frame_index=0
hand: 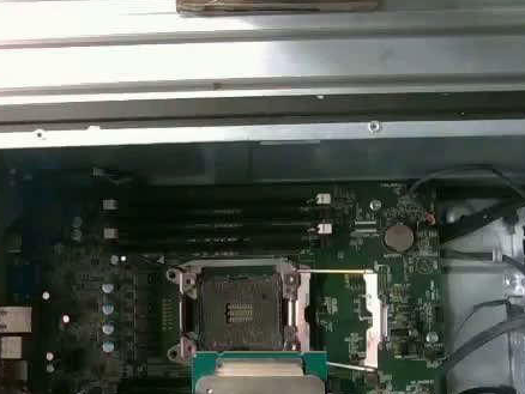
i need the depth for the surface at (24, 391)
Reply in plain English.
It's roughly 30.2 centimetres from the lens.
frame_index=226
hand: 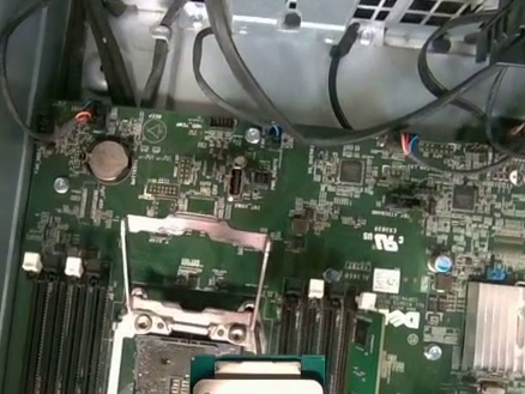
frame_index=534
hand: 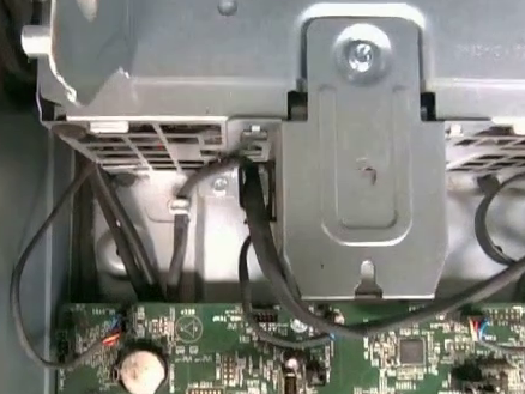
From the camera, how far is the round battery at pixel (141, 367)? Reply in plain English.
The round battery at pixel (141, 367) sits about 20.2 centimetres away.
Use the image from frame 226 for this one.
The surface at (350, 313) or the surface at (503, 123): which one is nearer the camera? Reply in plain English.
the surface at (350, 313)
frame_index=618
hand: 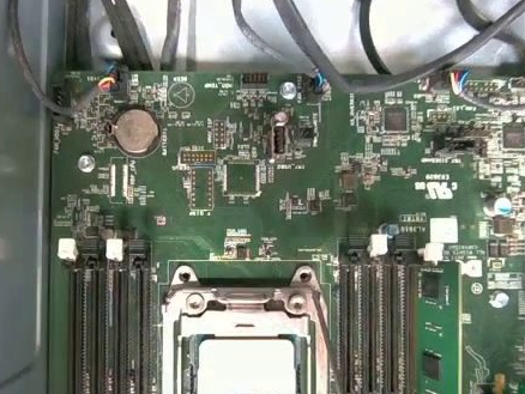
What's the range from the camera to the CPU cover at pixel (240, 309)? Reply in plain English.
The CPU cover at pixel (240, 309) sits about 21.2 centimetres away.
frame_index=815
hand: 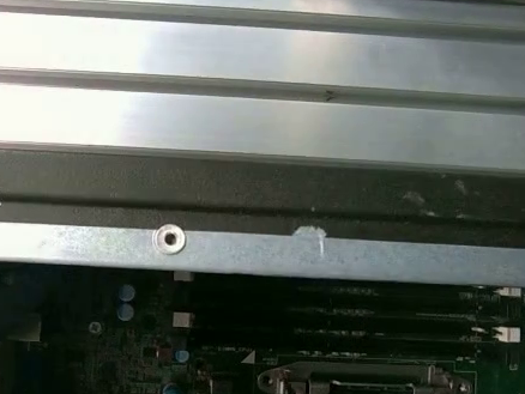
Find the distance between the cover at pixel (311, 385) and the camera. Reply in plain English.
21.4 centimetres, roughly.
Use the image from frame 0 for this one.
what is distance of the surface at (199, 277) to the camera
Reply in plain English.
Close to 33.2 centimetres.
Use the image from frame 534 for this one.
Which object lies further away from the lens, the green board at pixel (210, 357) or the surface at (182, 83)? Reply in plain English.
The green board at pixel (210, 357) is further.
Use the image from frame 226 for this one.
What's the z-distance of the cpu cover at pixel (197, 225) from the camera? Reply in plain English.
About 23.8 centimetres from the camera.
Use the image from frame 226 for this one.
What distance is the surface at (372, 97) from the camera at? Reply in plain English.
About 26.7 centimetres from the camera.
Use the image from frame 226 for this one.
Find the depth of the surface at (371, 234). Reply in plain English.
Around 24.4 centimetres.
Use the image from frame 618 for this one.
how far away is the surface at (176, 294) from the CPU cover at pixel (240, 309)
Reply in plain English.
Best guess: 3.0 centimetres.
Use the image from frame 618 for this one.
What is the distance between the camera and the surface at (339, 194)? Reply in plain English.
The surface at (339, 194) sits about 22.8 centimetres away.
